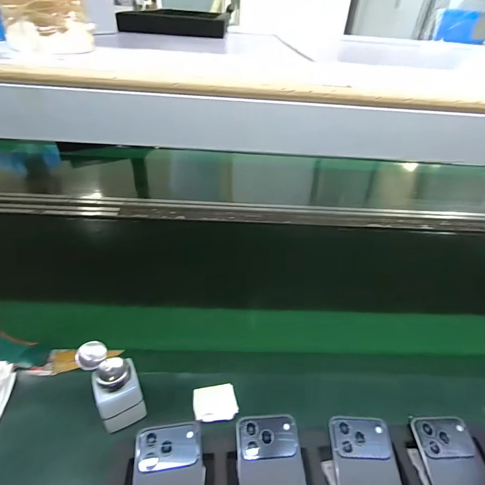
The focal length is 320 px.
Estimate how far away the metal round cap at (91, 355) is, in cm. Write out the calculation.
Opposite edges: (75, 355), (107, 355)
True span ≈ 4.0 cm
Span in pixels = 107 - 75 = 32 px
Distance = focal length * true span / span in pixels = 320 * 4.0 / 32 = 40.0 cm
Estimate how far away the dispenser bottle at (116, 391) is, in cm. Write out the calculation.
Opposite edges: (108, 358), (127, 427)
True span ≈ 9.2 cm
Span in pixels = sqrt((127 - 108)^2 + (427 - 358)^2) = 72 px
Distance = focal length * true span / span in pixels = 320 * 9.2 / 72 = 40.9 cm
